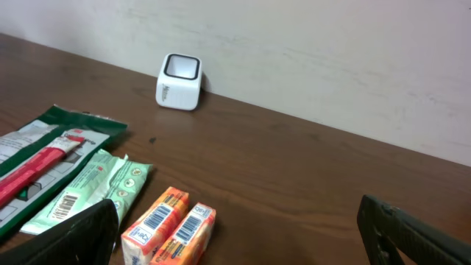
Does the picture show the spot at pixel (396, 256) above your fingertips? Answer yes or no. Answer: No.
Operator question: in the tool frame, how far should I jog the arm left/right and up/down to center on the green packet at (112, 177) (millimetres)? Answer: To center the green packet at (112, 177) on the tool axis, the gripper moves 147 millimetres to the left and 98 millimetres down.
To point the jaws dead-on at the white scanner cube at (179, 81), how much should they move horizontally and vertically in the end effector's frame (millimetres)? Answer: Move the gripper 114 millimetres to the left and 39 millimetres down.
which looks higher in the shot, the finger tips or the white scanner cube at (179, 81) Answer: In the shot, the white scanner cube at (179, 81) appears higher than the finger tips.
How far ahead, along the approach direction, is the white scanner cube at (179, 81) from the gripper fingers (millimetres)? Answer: Something like 416 millimetres.
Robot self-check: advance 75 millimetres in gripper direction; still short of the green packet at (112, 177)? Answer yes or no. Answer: yes
